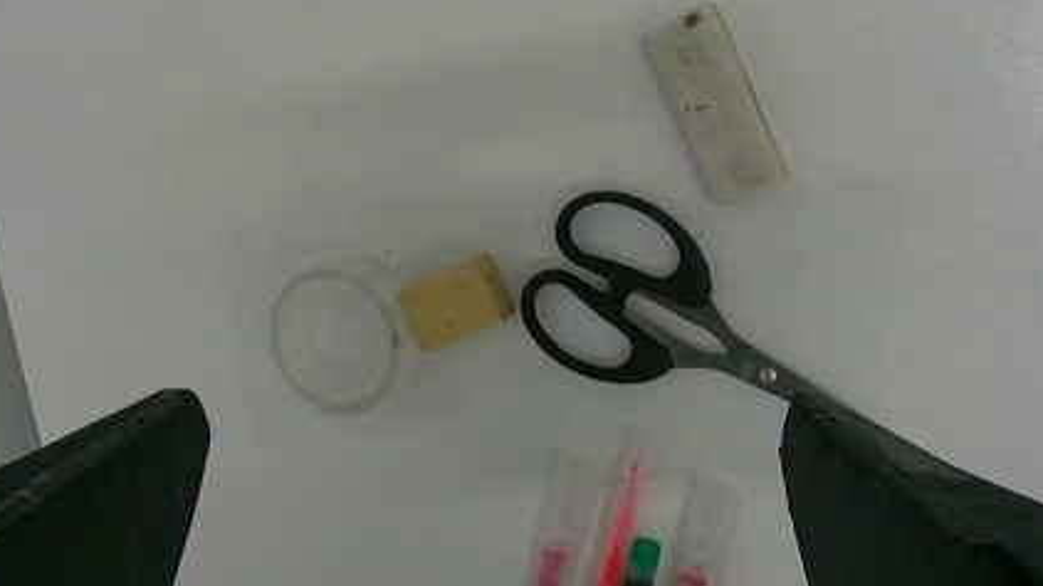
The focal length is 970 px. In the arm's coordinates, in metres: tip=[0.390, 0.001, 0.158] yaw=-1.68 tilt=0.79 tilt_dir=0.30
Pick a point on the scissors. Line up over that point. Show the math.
Scissors: pixel (680, 290)
Spot straight below the gripper: (696, 275)
Error right in the image ≈ -0.006 m
Error up in the image ≈ -0.005 m
Image right, in the arm's axes = (cos(yaw), sin(yaw)) = (cos(-1.68), sin(-1.68)) = (-0.109, -0.994)
Image up, in the arm's axes = (-sin(yaw), cos(yaw)) = (0.994, -0.109)
Move = error right * image right + error up * image up = -0.006 * (-0.109, -0.994) + (-0.005) * (0.994, -0.109) = (-0.004, 0.007) m
Goal = tip + move = (0.390, 0.001) + (-0.004, 0.007) = (0.386, 0.008) m
Distance to move = sqrt((-0.004)^2 + 0.007^2) = 0.008 m
Lined up to begin with (within 0.02 m)? 0.008 < 0.02, so yes
